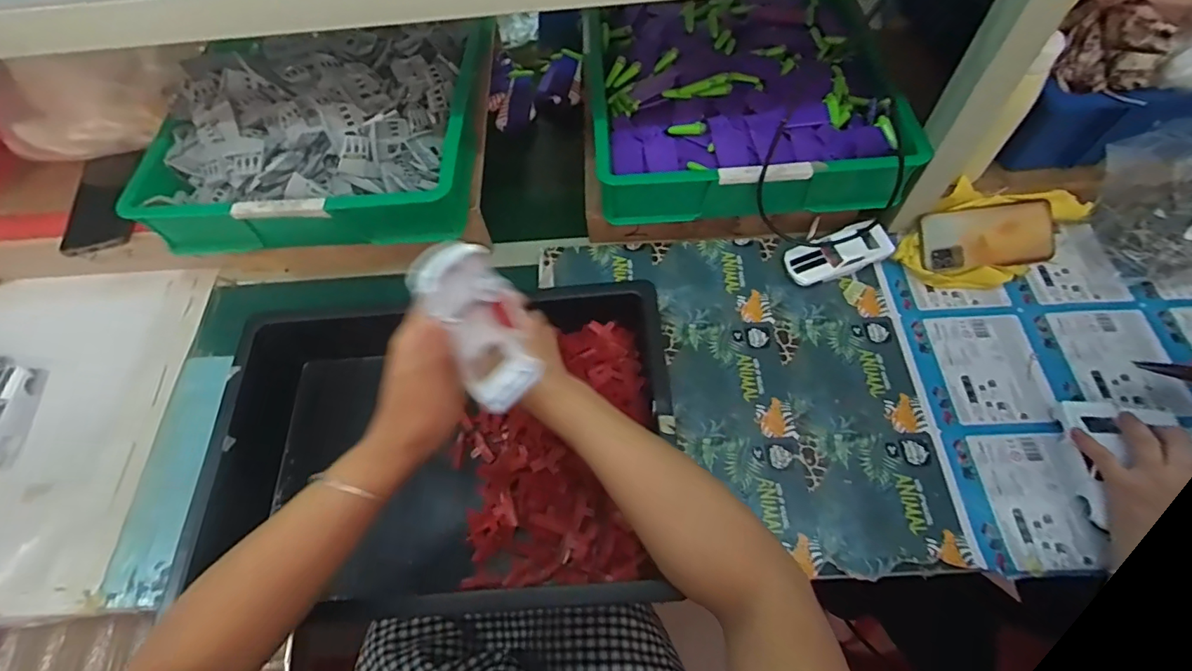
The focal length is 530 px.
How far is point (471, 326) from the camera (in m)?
0.366
